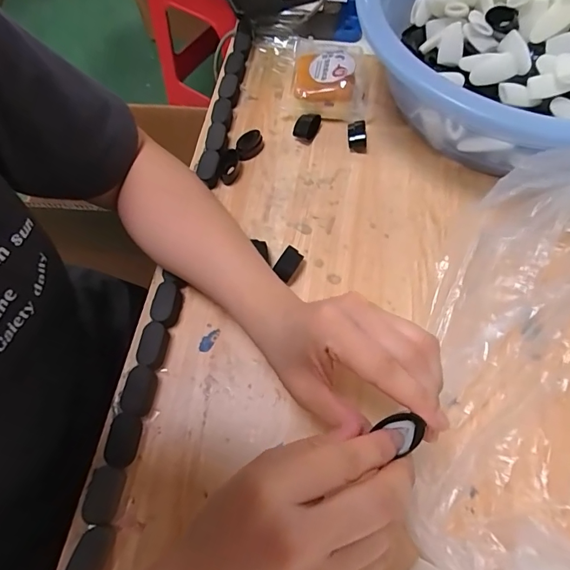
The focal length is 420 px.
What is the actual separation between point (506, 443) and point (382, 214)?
22.2cm

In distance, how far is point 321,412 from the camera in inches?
9.75

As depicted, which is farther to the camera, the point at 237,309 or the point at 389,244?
the point at 389,244

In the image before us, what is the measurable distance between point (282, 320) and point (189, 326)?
0.455ft

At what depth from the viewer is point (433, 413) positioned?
0.215 m

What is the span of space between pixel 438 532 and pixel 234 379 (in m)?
0.179

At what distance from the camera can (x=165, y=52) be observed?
1194mm

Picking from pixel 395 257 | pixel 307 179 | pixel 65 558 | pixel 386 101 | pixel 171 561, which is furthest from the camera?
pixel 386 101

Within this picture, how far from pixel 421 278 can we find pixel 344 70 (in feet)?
0.767

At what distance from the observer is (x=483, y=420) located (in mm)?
321

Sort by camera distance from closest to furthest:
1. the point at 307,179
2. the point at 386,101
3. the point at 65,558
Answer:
the point at 65,558
the point at 307,179
the point at 386,101

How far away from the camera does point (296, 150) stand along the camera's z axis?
18.02 inches

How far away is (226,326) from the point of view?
37.0cm

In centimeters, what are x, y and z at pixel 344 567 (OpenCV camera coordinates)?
(2.6, 12.2, 18.4)

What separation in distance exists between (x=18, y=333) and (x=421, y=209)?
1.175ft

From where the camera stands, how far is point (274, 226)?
41.5cm

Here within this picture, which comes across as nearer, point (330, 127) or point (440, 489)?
point (440, 489)

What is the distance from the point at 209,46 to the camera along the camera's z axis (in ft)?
3.973

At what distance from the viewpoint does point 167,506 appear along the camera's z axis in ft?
1.018

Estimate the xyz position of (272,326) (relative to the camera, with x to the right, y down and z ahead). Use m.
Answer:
(-0.008, 0.027, 0.271)

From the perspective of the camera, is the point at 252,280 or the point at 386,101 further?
the point at 386,101

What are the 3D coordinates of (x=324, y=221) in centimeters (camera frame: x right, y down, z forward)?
(3.9, -6.2, 41.3)

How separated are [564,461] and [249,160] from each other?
38.6cm
